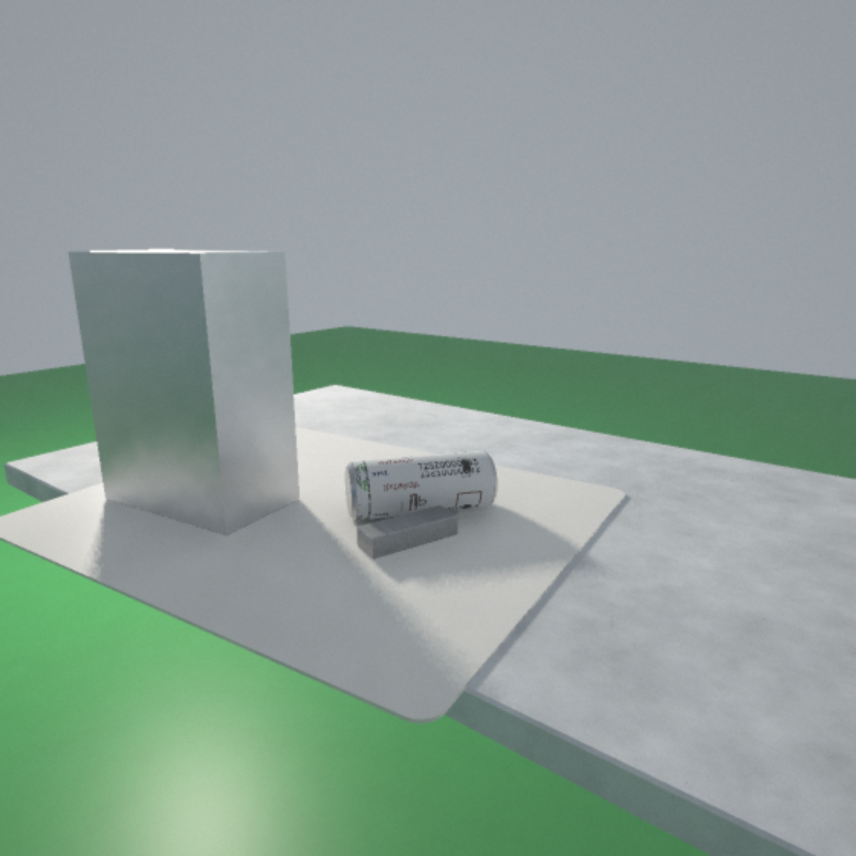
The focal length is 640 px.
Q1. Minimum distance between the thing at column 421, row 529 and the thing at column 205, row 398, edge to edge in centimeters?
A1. 11 centimetres

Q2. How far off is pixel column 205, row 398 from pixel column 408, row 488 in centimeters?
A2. 19 centimetres

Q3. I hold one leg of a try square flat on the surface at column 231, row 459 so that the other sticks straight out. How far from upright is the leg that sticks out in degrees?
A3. 90°

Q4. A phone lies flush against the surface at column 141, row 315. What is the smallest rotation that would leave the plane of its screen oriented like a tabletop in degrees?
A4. 90°

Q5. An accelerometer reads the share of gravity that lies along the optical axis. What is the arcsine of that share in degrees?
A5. 16°

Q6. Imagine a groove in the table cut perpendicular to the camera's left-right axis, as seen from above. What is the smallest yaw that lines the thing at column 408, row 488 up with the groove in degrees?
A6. 76°

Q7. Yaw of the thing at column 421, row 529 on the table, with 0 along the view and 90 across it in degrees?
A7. 57°

